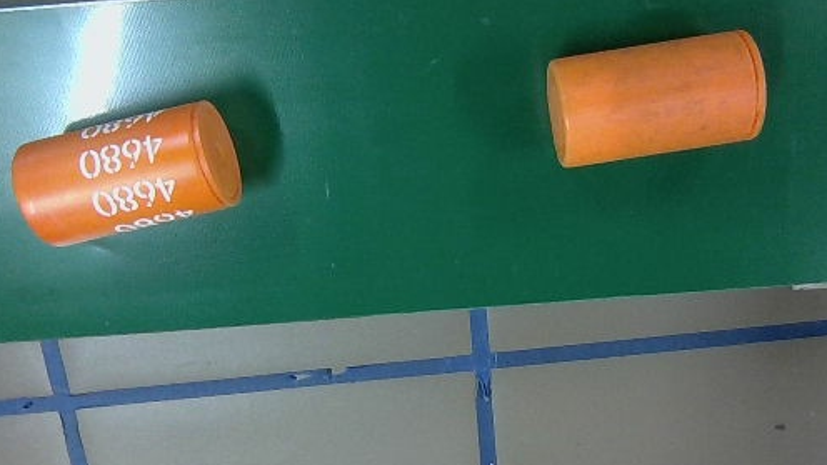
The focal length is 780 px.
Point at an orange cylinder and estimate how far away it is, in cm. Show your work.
Position in the image: (160, 167)
Endpoints: (18, 200), (234, 150)
Span in pixels = √((234 - 18)² + (200 - 150)²) = 222 px
Physical span ≈ 9.0 cm
Depth = focal length · physical span / span in pixels = 780 · 9.0 / 222 = 31.6 cm
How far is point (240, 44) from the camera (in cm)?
33.6
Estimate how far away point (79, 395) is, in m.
0.452
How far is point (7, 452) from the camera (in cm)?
46.0
